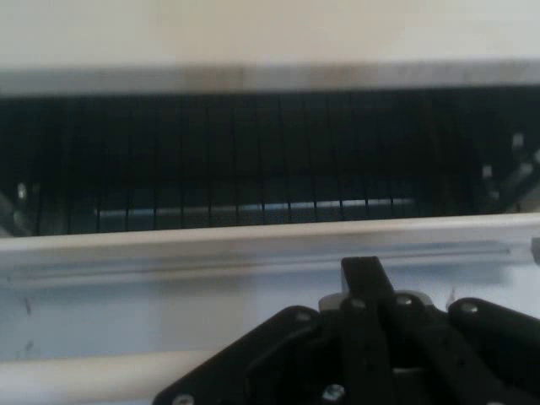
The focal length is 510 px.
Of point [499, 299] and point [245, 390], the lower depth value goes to point [245, 390].
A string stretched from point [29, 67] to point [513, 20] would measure 0.181 meters.
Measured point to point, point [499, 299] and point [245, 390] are 0.393 meters apart.
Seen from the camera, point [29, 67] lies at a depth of 0.180 meters.
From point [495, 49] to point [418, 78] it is 0.030 meters.
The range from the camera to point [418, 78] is 0.203 meters.
